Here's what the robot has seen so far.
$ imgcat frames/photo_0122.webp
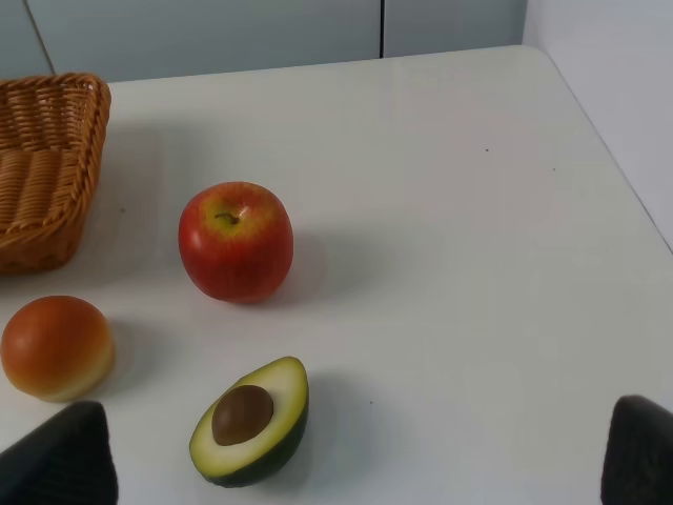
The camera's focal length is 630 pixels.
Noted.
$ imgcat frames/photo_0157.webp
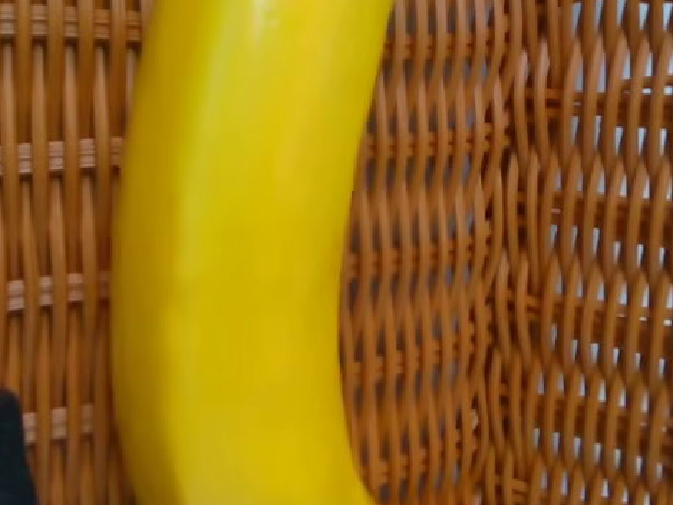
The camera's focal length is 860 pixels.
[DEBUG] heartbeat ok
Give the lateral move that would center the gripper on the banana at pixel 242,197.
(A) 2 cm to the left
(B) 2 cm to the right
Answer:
(A)
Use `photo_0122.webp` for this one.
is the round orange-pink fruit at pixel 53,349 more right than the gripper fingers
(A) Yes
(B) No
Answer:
(B)
